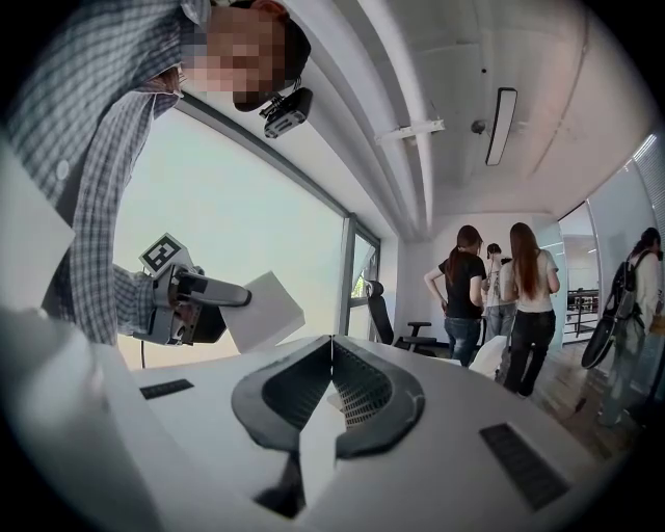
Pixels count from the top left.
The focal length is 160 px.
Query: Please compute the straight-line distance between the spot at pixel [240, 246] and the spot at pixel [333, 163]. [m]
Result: Approx. 0.732m
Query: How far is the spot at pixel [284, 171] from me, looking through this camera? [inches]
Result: Approx. 37.0in
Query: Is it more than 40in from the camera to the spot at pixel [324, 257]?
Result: Yes
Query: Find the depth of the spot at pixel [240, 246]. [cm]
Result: Approx. 76.8cm
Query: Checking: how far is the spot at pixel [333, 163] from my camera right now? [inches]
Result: Approx. 34.7in
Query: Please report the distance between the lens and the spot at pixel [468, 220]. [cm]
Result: Approx. 247.0cm
